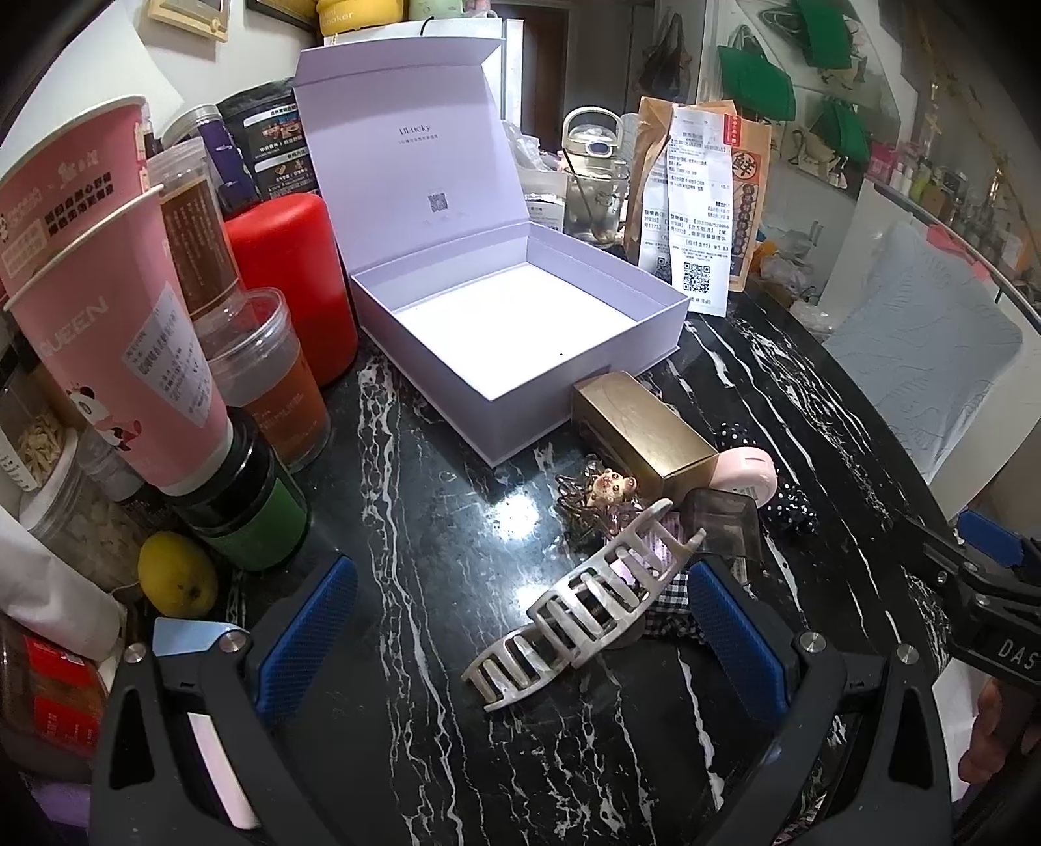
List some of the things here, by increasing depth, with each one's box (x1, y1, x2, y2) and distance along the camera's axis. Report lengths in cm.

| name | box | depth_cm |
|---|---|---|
| green jar | [169, 407, 309, 571] | 17.4 |
| clear plastic jar | [207, 288, 331, 473] | 19.2 |
| red container | [225, 193, 358, 387] | 21.4 |
| black polka dot scrunchie | [716, 422, 819, 534] | 21.9 |
| gold box | [572, 372, 718, 505] | 22.9 |
| brown paper bag | [624, 98, 771, 291] | 29.5 |
| white paper receipt | [668, 108, 733, 316] | 34.4 |
| lavender gift box | [294, 37, 687, 466] | 37.7 |
| white paper receipt | [638, 150, 672, 284] | 39.1 |
| glass kettle | [562, 107, 630, 249] | 48.7 |

